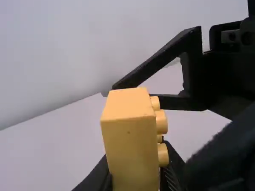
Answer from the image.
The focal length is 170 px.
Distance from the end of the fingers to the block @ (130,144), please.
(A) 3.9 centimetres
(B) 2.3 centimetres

A

